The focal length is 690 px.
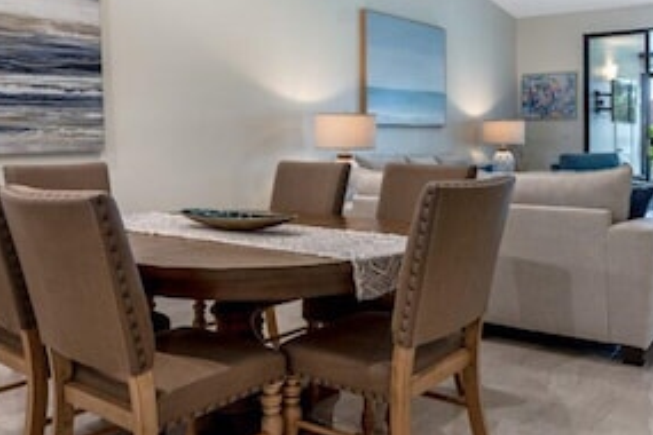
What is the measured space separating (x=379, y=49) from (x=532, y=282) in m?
3.21

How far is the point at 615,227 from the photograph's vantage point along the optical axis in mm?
3043

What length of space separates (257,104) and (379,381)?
3423 mm

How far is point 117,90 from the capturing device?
420cm

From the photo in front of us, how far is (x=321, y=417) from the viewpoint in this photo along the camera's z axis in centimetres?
270

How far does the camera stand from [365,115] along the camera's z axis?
528 centimetres

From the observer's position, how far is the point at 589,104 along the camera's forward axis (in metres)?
7.67

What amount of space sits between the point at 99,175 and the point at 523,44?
245 inches

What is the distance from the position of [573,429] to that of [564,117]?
6.04 metres

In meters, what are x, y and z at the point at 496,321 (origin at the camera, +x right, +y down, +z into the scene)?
(0.89, 0.53, 3.54)

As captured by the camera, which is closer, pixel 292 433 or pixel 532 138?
pixel 292 433

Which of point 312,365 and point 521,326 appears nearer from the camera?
point 312,365

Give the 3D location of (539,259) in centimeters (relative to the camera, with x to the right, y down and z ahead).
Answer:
(105, 20, 328)

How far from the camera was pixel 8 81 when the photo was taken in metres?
3.73

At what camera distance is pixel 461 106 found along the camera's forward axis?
7195 millimetres

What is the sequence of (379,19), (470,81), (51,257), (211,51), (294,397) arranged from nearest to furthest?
(51,257), (294,397), (211,51), (379,19), (470,81)

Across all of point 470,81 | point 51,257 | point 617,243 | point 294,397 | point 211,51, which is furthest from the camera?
point 470,81

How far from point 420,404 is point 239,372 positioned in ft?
3.48

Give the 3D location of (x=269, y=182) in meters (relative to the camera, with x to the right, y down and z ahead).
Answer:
(-0.39, -0.27, 5.12)

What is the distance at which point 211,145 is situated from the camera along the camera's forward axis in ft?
15.5

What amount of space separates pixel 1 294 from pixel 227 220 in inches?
29.8

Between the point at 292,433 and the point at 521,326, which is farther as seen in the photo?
the point at 521,326

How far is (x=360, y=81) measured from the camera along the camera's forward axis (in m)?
5.83
